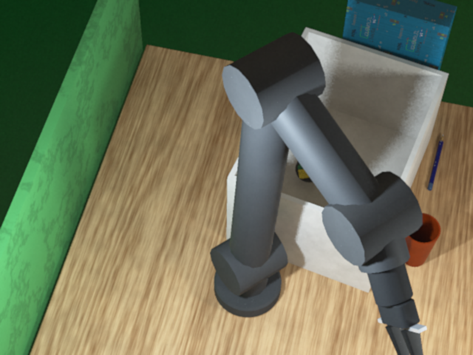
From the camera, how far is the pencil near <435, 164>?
Around 2.20 m
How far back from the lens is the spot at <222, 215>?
Around 2.13 m
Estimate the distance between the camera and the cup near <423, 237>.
Around 2.06 m
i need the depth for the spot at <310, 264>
Around 2.04 m
